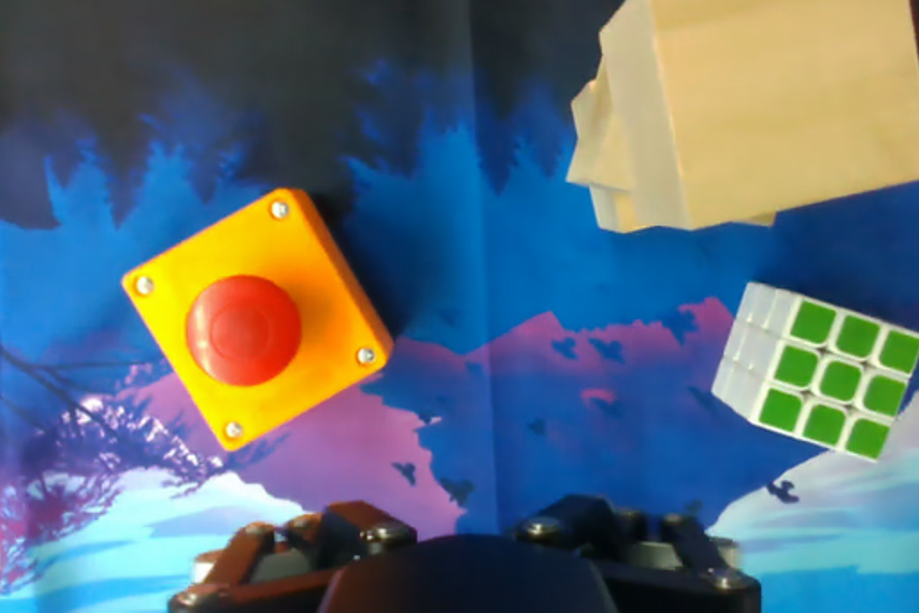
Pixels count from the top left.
**From the camera's angle, does the block at (819, 361) head right if it's pushed away from the orange square?**
yes

**Starting at the orange square in the picture, which horizontal direction leads toward the block at (819, 361), left or right?**
right

**In top-left-origin pixel coordinates, would checking whether the y of the orange square is below the y of the block at (819, 361) numerically return true?**
yes

